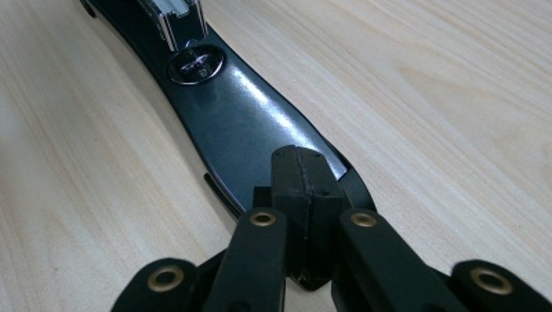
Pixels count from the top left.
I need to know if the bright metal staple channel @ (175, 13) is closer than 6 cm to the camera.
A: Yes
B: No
B
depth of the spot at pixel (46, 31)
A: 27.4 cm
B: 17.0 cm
B
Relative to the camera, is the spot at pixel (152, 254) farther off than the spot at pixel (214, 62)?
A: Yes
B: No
B
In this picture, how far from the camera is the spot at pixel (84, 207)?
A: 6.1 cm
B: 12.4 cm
B
